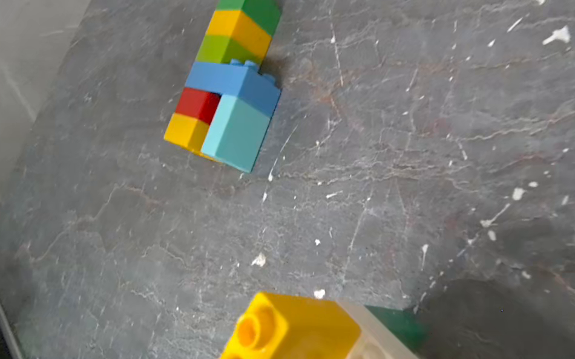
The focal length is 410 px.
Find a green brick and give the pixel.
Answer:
[398, 327]

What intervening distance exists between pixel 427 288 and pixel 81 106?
1.526 feet

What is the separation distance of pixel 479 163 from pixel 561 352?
0.273 ft

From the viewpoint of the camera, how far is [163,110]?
0.396 meters

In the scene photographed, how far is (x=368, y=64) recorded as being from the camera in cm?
24.7

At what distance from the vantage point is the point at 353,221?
0.220 m

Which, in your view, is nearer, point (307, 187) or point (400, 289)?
point (400, 289)

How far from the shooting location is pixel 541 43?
17.6cm

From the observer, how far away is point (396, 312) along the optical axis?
0.595 ft

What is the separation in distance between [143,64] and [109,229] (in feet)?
0.521

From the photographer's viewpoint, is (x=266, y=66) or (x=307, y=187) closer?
(x=307, y=187)

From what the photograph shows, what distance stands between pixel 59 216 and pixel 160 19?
0.216 meters

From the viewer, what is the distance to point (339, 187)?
0.234 m

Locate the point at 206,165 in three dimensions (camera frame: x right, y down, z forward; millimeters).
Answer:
(-57, -9, 326)

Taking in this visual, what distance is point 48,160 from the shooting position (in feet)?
1.758

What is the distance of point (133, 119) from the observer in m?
0.428

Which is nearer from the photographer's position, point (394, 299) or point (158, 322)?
point (394, 299)

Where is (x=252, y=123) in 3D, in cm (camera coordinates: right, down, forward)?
(-2.0, -3.4, 28.2)
